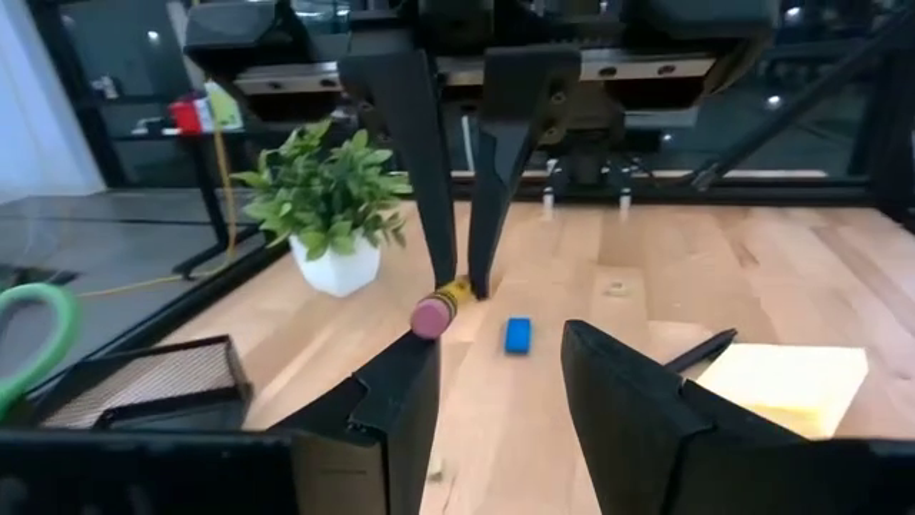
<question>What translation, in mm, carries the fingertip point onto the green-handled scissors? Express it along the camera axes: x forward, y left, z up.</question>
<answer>104, 201, 4</answer>
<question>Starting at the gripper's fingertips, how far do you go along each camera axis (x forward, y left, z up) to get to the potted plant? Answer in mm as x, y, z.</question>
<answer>331, 140, 78</answer>
